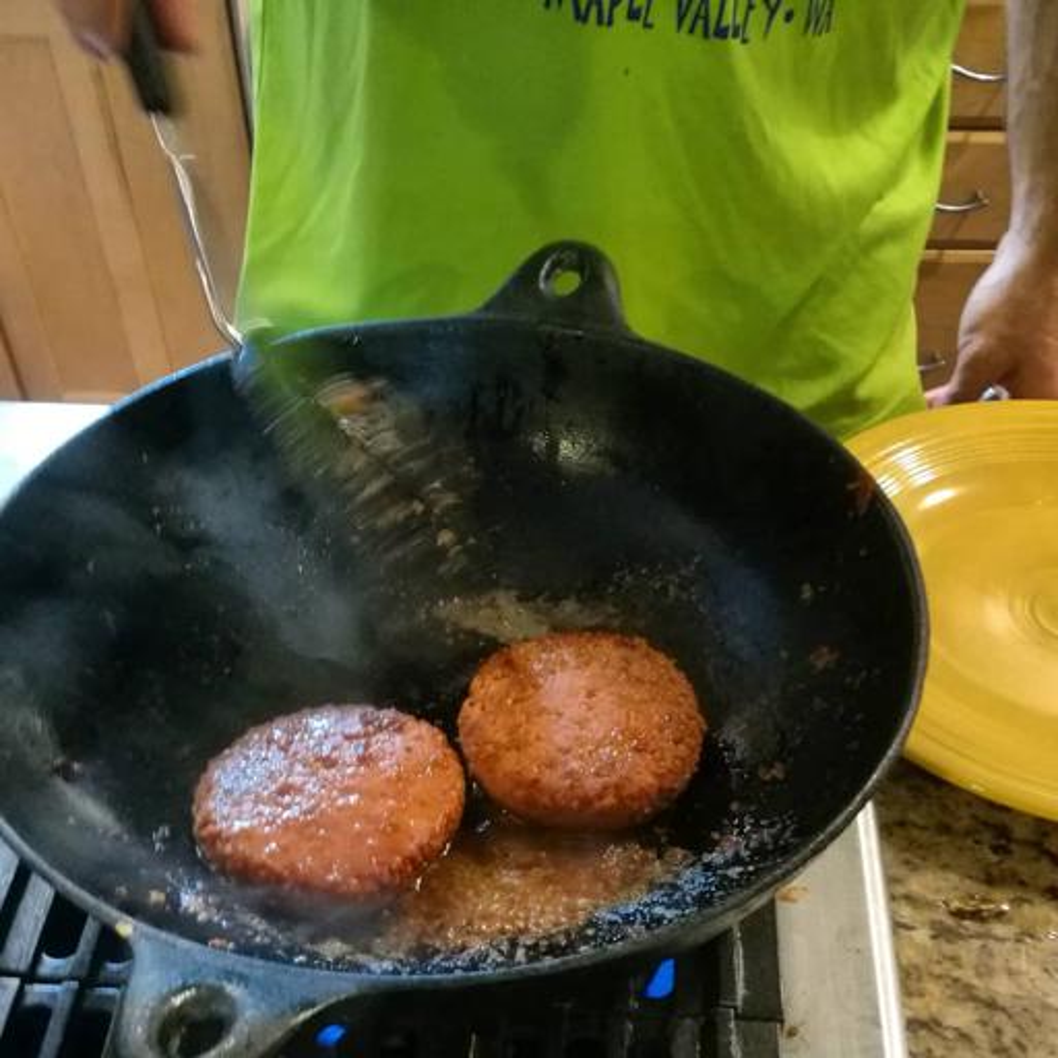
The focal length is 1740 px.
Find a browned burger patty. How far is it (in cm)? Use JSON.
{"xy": [331, 800], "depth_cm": 71.2}
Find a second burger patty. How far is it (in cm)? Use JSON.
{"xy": [581, 730], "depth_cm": 74.6}
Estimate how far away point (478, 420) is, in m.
0.825
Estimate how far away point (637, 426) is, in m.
0.806
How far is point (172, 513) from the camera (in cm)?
77.6
